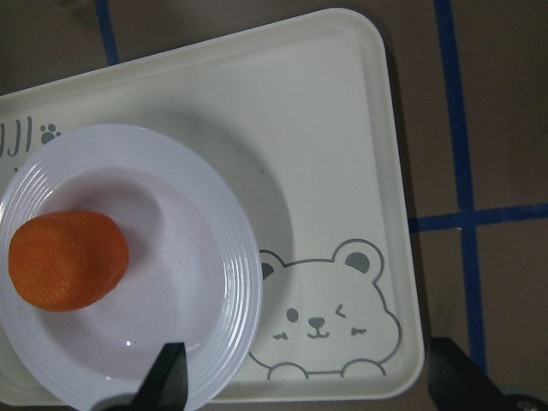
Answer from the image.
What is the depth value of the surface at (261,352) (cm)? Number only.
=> 30.1
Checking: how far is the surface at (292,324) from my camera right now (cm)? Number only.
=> 29.3
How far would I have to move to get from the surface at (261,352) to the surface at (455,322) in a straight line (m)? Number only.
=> 0.139
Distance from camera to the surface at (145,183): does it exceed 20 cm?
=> yes
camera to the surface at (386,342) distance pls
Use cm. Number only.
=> 27.9
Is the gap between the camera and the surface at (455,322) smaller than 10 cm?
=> no
